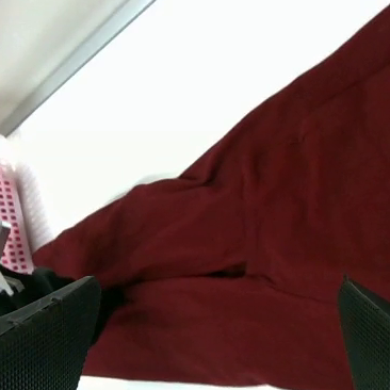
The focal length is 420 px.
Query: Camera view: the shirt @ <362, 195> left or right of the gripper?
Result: right
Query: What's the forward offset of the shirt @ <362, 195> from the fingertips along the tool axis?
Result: around 5.0 inches
